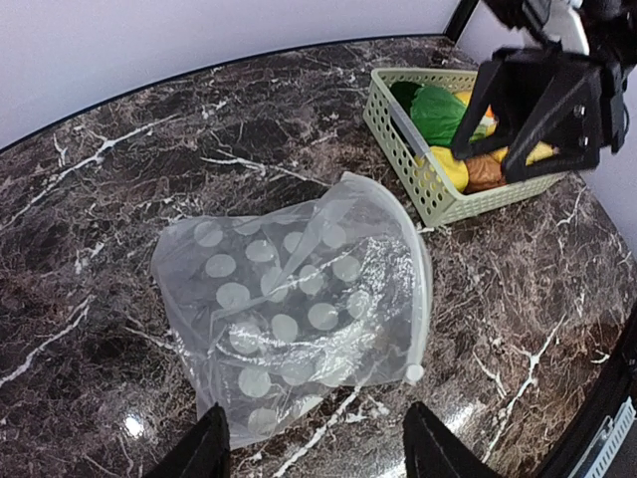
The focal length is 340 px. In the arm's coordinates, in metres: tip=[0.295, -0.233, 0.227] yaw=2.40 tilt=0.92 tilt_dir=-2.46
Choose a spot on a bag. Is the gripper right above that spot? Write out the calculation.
Bag: at (299, 309)
Where the gripper would land: (271, 412)
Offset right in the image ≈ 0.022 m
Offset up in the image ≈ 0.092 m
Image right, in the arm's axes = (cos(yaw), sin(yaw)) = (cos(2.40), sin(2.40)) = (-0.737, 0.675)
Image up, in the arm's axes = (-sin(yaw), cos(yaw)) = (-0.675, -0.737)
Move = offset right × image right + offset up × image up = 0.022 × (-0.737, 0.675) + 0.092 × (-0.675, -0.737) = (-0.078, -0.053) m
Goal = tip + move = (0.295, -0.233) + (-0.078, -0.053) = (0.217, -0.286) m
Distance to move = √((-0.078)² + (-0.053)²) = 0.094 m
Lined up (within 0.02 m)? 0.094 ≥ 0.02, so no
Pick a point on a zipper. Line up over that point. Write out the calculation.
Zipper: at (424, 299)
Where the gripper would land: (271, 412)
Offset right in the image ≈ 0.124 m
Offset up in the image ≈ 0.090 m
Image right, in the arm's axes = (cos(yaw), sin(yaw)) = (cos(2.40), sin(2.40)) = (-0.737, 0.675)
Image up, in the arm's axes = (-sin(yaw), cos(yaw)) = (-0.675, -0.737)
Move = offset right × image right + offset up × image up = 0.124 × (-0.737, 0.675) + 0.090 × (-0.675, -0.737) = (-0.152, 0.017) m
Goal = tip + move = (0.295, -0.233) + (-0.152, 0.017) = (0.143, -0.216) m
Distance to move = √((-0.152)² + 0.017²) = 0.153 m
Lined up before the move (within 0.02 m)? 0.153 ≥ 0.02, so no
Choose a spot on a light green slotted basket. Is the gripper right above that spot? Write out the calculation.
Light green slotted basket: at (426, 194)
Where the gripper would land: (271, 412)
Offset right in the image ≈ 0.164 m
Offset up in the image ≈ 0.225 m
Image right, in the arm's axes = (cos(yaw), sin(yaw)) = (cos(2.40), sin(2.40)) = (-0.737, 0.675)
Image up, in the arm's axes = (-sin(yaw), cos(yaw)) = (-0.675, -0.737)
Move = offset right × image right + offset up × image up = 0.164 × (-0.737, 0.675) + 0.225 × (-0.675, -0.737) = (-0.273, -0.055) m
Goal = tip + move = (0.295, -0.233) + (-0.273, -0.055) = (0.022, -0.288) m
Distance to move = √((-0.273)² + (-0.055)²) = 0.278 m
Lined up (within 0.02 m)? 0.278 ≥ 0.02, so no
